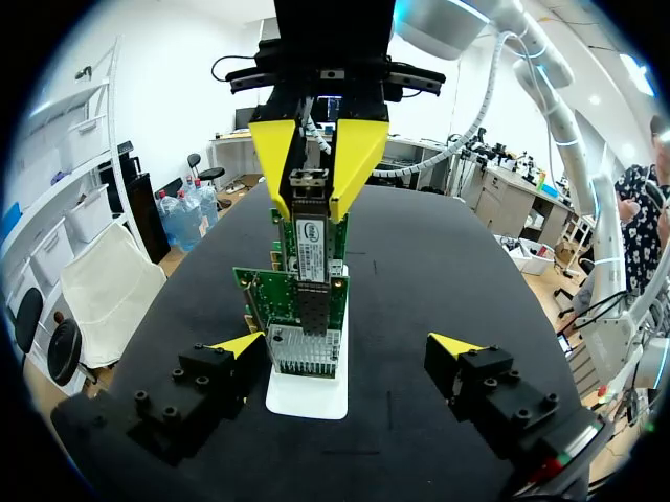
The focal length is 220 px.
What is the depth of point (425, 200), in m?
0.627
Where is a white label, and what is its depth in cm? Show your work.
Location: (310, 235)
Edges: (297, 251), (324, 251)
Apparent size = 324 - 297 = 27 px
Physical size ~ 1.2 cm
Distance = focal length * physical size / apparent size = 220 * 1.2 / 27 = 9.8 cm
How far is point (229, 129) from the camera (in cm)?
241.7
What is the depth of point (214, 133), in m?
2.123
